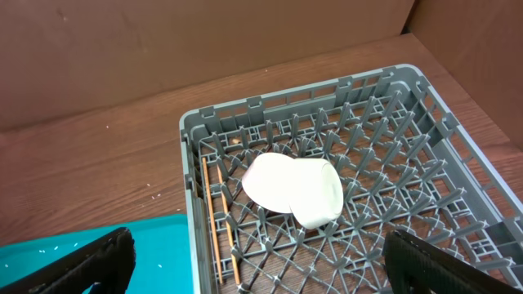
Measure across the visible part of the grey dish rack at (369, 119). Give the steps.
Physical size ~ 49.2 cm
Edge pixels: (185, 185), (499, 175)
Size in pixels = sqrt((499 - 185)**2 + (185 - 175)**2) = 314 px
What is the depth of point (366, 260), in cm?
44.1
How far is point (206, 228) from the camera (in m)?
0.466
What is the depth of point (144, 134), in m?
0.627
